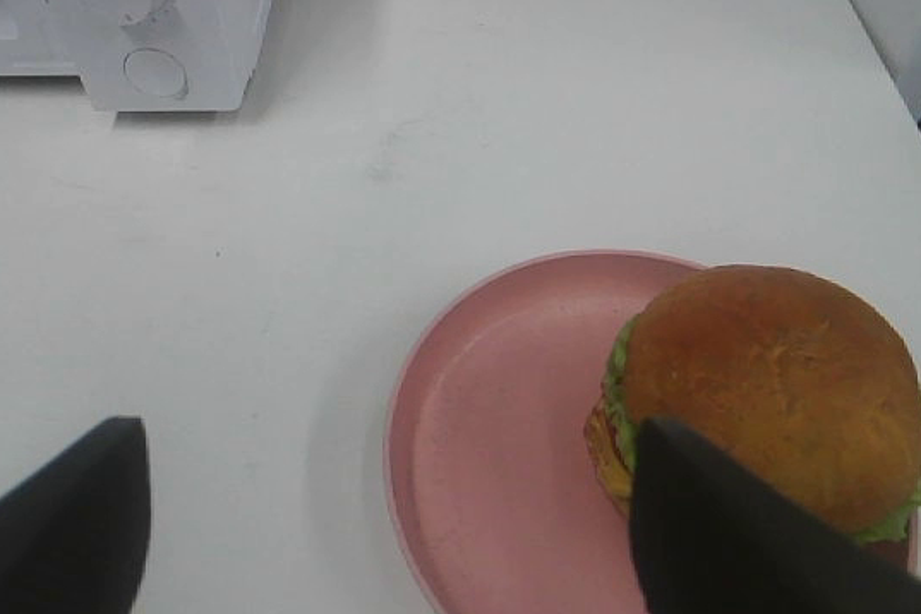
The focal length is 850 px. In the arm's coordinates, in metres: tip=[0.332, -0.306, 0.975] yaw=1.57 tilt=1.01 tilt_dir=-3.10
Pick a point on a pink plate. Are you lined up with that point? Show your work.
Pink plate: at (505, 441)
Spot straight below the gripper: below the image
Offset right in the image ≈ 0.043 m
Offset up in the image ≈ 0.115 m
Image right, in the arm's axes = (cos(yaw), sin(yaw)) = (cos(1.57), sin(1.57)) = (0.001, 1.000)
Image up, in the arm's axes = (-sin(yaw), cos(yaw)) = (-1.000, 0.001)
Move = offset right · image right + offset up · image up = 0.043 · (0.001, 1.000) + 0.115 · (-1.000, 0.001) = (-0.115, 0.043) m
Goal = tip + move = (0.332, -0.306) + (-0.115, 0.043) = (0.217, -0.263) m
Distance to move = √((-0.115)² + 0.043²) = 0.123 m
Lined up (within 0.02 m)? 0.123 ≥ 0.02, so no
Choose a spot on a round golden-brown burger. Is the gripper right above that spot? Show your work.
Round golden-brown burger: at (776, 395)
Spot straight below the gripper: below the image
Offset right in the image ≈ 0.120 m
Offset up in the image ≈ 0.083 m
Image right, in the arm's axes = (cos(yaw), sin(yaw)) = (cos(1.57), sin(1.57)) = (0.001, 1.000)
Image up, in the arm's axes = (-sin(yaw), cos(yaw)) = (-1.000, 0.001)
Move = offset right · image right + offset up · image up = 0.120 · (0.001, 1.000) + 0.083 · (-1.000, 0.001) = (-0.083, 0.120) m
Goal = tip + move = (0.332, -0.306) + (-0.083, 0.120) = (0.249, -0.186) m
Distance to move = √((-0.083)² + 0.120²) = 0.146 m
Lined up (within 0.02 m)? 0.146 ≥ 0.02, so no
